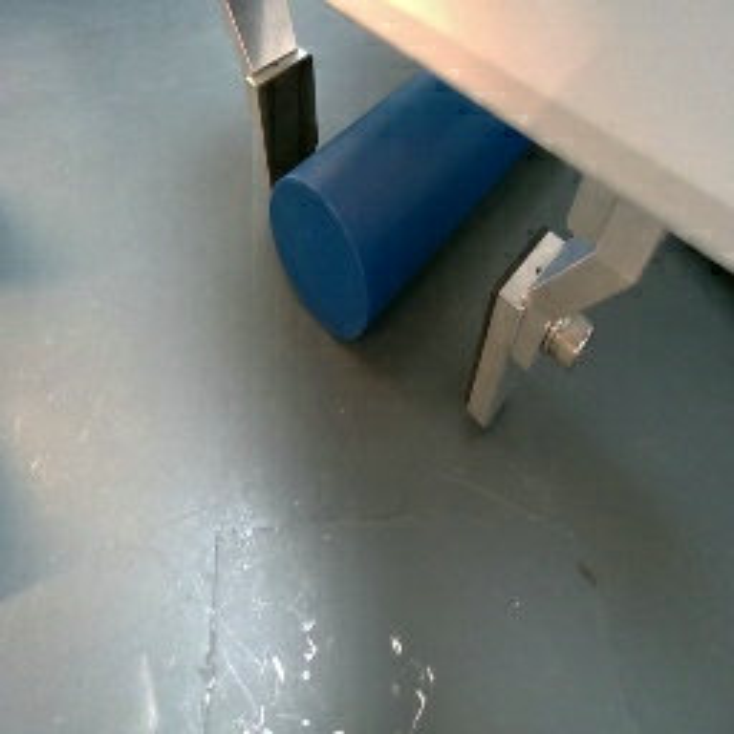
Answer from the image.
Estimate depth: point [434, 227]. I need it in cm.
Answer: Approximately 13.3 cm.
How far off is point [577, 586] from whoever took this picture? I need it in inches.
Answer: Roughly 4.5 in.
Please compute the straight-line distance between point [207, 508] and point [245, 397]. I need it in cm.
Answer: 2.7 cm
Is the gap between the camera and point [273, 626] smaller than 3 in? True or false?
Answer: False.
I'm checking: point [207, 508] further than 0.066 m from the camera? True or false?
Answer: True.
